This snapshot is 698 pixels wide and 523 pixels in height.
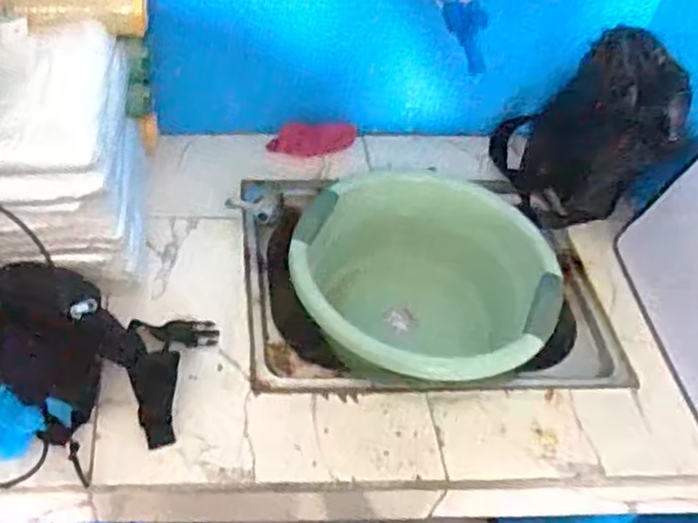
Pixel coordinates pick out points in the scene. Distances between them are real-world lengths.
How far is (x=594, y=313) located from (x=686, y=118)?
281 mm

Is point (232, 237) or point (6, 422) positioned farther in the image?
point (232, 237)

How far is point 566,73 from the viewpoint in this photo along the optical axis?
1147mm

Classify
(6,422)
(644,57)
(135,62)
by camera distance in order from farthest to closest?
(644,57) > (135,62) > (6,422)

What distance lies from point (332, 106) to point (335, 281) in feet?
0.96

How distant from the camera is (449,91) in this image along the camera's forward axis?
3.853 feet

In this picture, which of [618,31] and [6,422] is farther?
[618,31]

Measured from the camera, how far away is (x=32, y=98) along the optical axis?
752 millimetres

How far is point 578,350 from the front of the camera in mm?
994

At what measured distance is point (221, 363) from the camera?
2.818 ft

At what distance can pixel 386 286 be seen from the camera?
111.1cm

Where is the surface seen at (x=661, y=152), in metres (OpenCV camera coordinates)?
(0.414, -0.150, 1.035)

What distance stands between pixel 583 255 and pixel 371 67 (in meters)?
0.43

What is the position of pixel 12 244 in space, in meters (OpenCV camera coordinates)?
(-0.411, -0.020, 0.797)

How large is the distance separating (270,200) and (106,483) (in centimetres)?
45.7

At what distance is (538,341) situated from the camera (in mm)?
929

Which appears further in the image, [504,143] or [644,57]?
[504,143]

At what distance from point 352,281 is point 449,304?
0.15m

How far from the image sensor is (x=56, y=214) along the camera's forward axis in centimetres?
76.0

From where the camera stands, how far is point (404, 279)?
109.9 cm

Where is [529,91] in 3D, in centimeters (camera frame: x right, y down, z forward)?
(28.0, -27.4, 117.9)

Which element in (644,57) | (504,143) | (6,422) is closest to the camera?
(6,422)

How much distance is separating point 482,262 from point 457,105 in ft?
0.98
